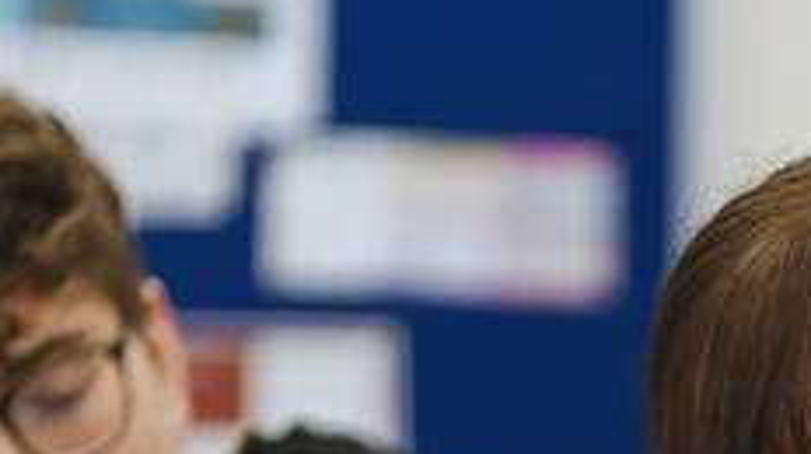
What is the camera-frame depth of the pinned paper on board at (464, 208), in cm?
313.7
